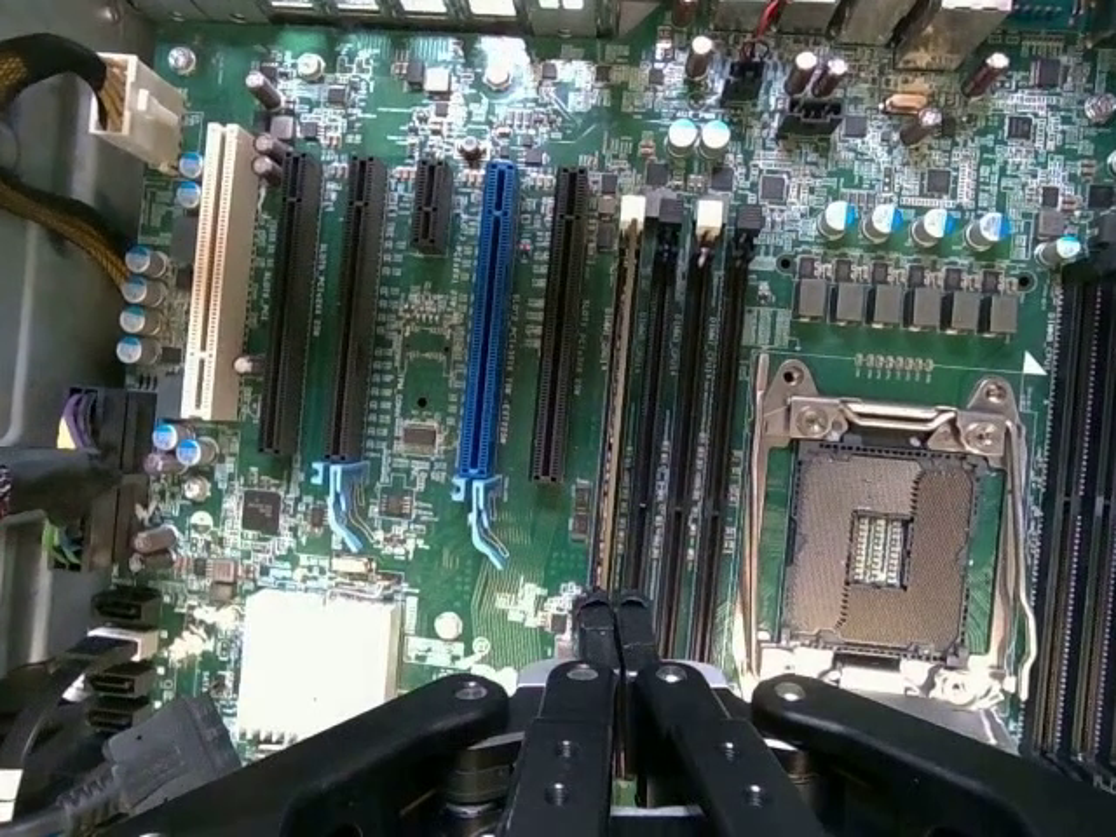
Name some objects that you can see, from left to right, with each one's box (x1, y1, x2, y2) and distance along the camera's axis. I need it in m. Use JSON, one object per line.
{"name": "cylindrical capacitor", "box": [117, 335, 162, 364], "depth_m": 0.203}
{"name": "cylindrical capacitor", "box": [122, 276, 167, 307], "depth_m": 0.203}
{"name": "cylindrical capacitor", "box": [124, 246, 169, 279], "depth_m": 0.203}
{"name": "cylindrical capacitor", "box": [133, 525, 178, 555], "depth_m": 0.201}
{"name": "white expansion slot", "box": [181, 124, 258, 422], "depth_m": 0.195}
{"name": "cylindrical capacitor", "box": [244, 70, 284, 112], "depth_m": 0.197}
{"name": "black expansion slot", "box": [260, 152, 323, 457], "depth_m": 0.201}
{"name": "black expansion slot", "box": [324, 157, 389, 462], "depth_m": 0.197}
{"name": "black expansion slot", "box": [410, 159, 453, 255], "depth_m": 0.197}
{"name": "blue expansion slot", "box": [453, 160, 518, 568], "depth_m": 0.192}
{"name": "black expansion slot", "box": [530, 167, 589, 483], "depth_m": 0.194}
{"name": "cylindrical capacitor", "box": [666, 119, 699, 157], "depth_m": 0.191}
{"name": "cylindrical capacitor", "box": [685, 35, 715, 82], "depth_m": 0.187}
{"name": "cylindrical capacitor", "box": [785, 51, 820, 96], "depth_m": 0.185}
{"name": "cylindrical capacitor", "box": [813, 58, 849, 98], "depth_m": 0.184}
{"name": "cylindrical capacitor", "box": [816, 201, 856, 241], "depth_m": 0.187}
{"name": "cylindrical capacitor", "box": [861, 204, 902, 244], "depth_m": 0.186}
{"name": "cylindrical capacitor", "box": [898, 106, 943, 146], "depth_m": 0.182}
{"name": "cylindrical capacitor", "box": [910, 208, 952, 248], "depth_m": 0.185}
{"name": "cylindrical capacitor", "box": [961, 52, 1010, 98], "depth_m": 0.183}

